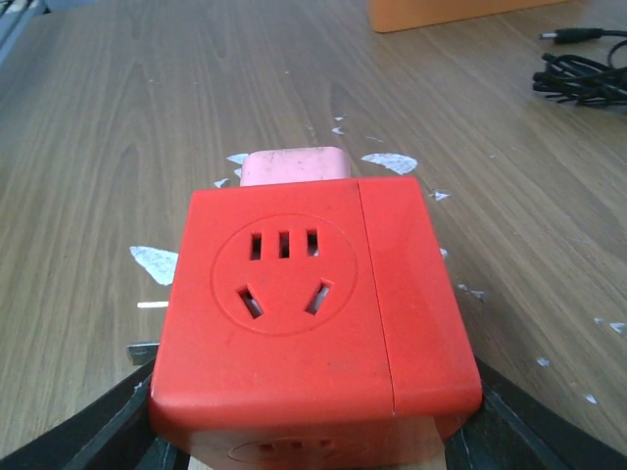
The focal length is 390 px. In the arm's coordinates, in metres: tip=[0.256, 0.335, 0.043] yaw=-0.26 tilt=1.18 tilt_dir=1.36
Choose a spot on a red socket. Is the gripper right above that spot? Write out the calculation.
Red socket: at (294, 313)
Where the gripper would land: (317, 368)
Gap right in the image: about -0.001 m
Gap up in the image: about 0.000 m
Image right, in the arm's axes = (cos(yaw), sin(yaw)) = (cos(-0.26), sin(-0.26)) = (0.966, -0.257)
Image up, in the arm's axes = (-sin(yaw), cos(yaw)) = (0.257, 0.966)
Move = gap right * image right + gap up * image up = -0.001 * (0.966, -0.257) + 0.000 * (0.257, 0.966) = (-0.001, 0.000) m
New position = tip + move = (0.256, 0.335) + (-0.001, 0.000) = (0.255, 0.335) m
Length of the move = sqrt((-0.001)^2 + 0.000^2) = 0.001 m
Lined up (within 0.02 m)? 0.001 < 0.02, so yes
